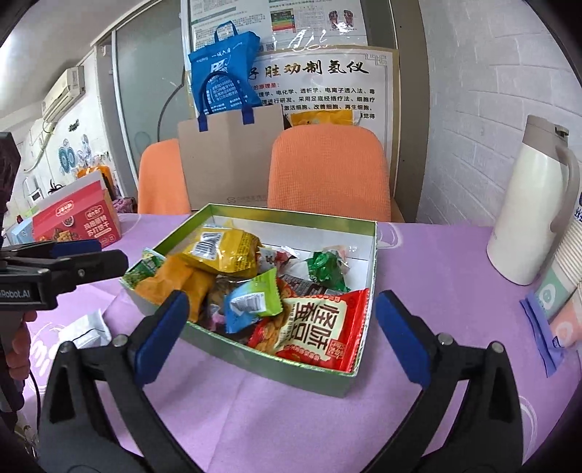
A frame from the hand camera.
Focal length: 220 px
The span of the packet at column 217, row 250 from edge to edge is 73 mm.
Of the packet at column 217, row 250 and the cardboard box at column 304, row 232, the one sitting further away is the cardboard box.
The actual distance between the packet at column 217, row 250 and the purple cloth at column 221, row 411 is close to 165 mm.
